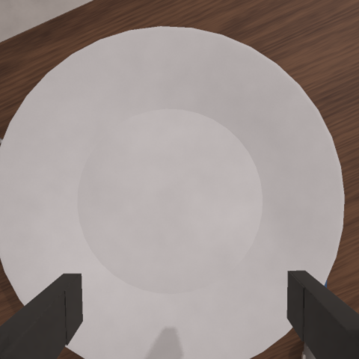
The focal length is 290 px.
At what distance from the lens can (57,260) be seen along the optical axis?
0.732 feet

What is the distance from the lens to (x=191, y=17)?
0.229 meters

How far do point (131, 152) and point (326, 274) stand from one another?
0.555ft

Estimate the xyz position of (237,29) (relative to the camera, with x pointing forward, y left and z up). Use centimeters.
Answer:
(22.8, -4.6, 11.8)

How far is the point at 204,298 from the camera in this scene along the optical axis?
8.89 inches

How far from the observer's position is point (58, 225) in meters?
0.226

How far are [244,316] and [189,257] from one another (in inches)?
2.34

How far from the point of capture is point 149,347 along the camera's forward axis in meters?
0.216

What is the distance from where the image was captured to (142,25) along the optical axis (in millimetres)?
230

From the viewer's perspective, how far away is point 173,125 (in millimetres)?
227

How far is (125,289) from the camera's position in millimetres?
228

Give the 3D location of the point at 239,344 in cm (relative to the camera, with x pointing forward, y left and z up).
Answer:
(21.1, -4.3, -12.0)

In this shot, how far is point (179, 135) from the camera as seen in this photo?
0.227 meters

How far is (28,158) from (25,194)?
0.026 metres

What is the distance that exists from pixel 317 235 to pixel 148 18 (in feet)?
0.688

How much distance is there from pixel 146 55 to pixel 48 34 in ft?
0.277

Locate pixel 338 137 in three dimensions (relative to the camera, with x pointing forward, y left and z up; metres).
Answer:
(0.227, -0.126, 0.034)

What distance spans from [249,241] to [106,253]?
0.112 metres
